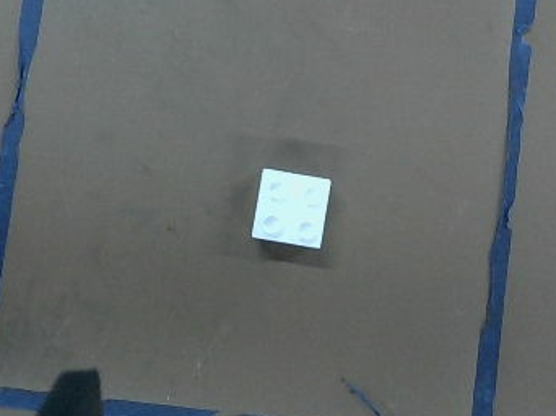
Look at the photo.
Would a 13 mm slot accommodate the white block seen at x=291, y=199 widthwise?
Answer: no
